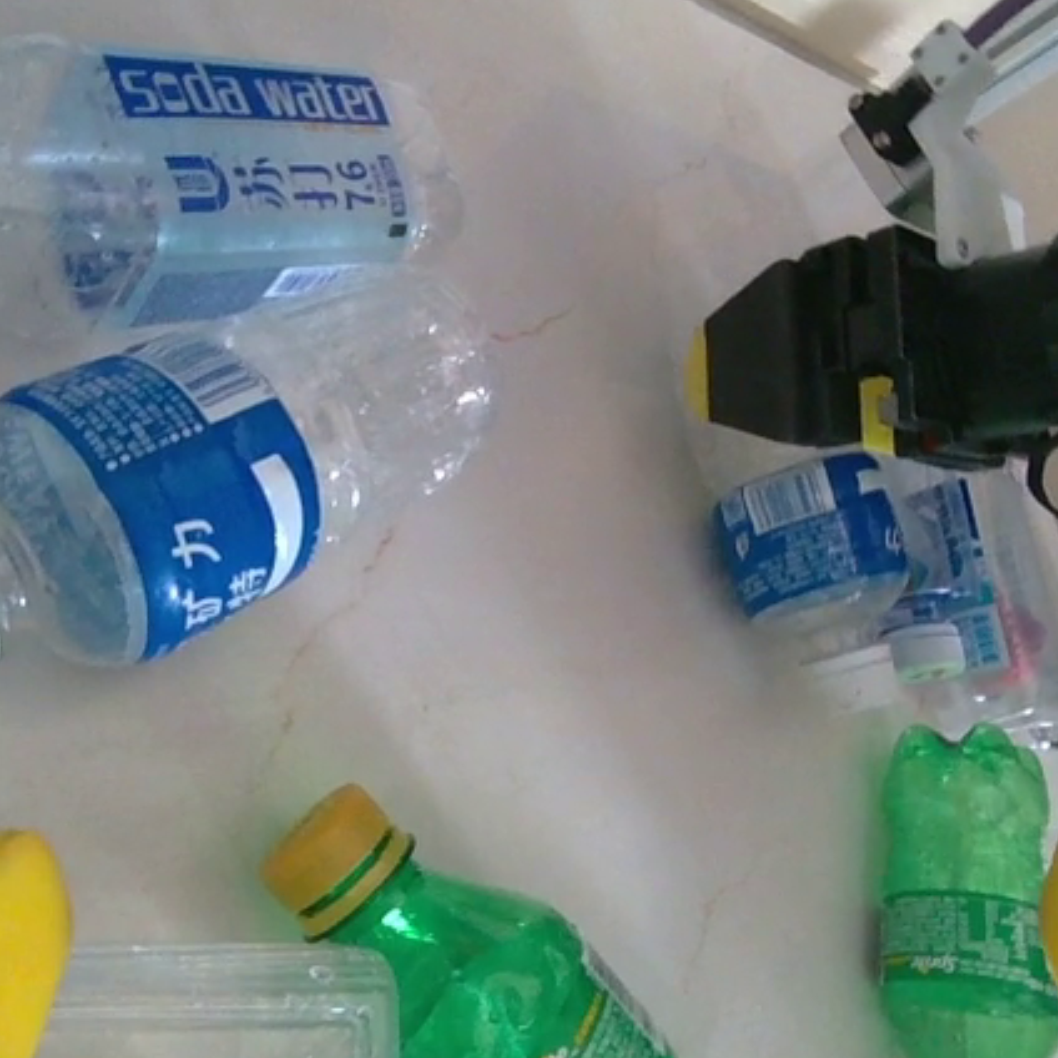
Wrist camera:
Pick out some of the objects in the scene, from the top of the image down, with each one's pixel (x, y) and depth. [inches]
- clear bottle blue label: [238, 185]; 9.1 in
- clear bottle blue label: [208, 477]; 7.6 in
- clear bottle blue label: [799, 535]; 13.7 in
- clear soda water bottle: [809, 542]; 13.5 in
- clear bottle blue label: [959, 587]; 16.3 in
- clear bottle white cap: [922, 652]; 15.9 in
- clear bottle white cap: [864, 679]; 16.0 in

